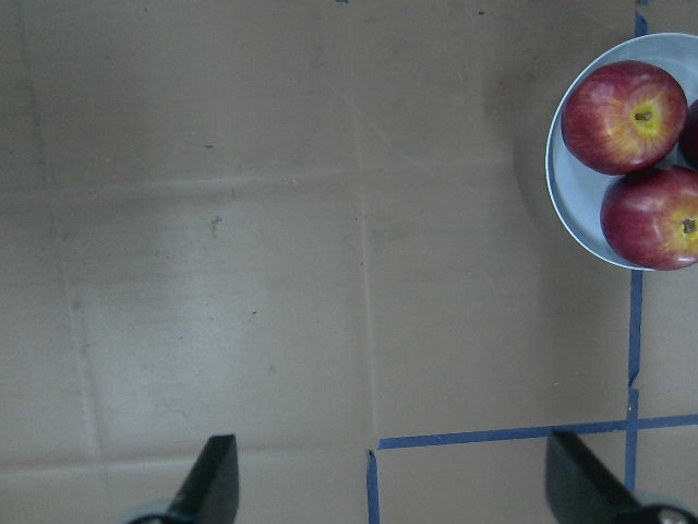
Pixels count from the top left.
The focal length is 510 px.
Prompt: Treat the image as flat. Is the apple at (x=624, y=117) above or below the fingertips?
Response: above

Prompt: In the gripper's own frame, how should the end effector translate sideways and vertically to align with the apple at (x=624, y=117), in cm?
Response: 17.1 right / 13.7 up

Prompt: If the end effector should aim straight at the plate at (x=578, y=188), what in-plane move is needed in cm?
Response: 16.9 right / 9.2 up

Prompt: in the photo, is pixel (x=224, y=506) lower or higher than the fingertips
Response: lower

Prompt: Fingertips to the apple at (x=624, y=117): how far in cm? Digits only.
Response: 29.5

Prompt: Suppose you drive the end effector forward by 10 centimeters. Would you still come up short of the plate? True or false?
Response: true

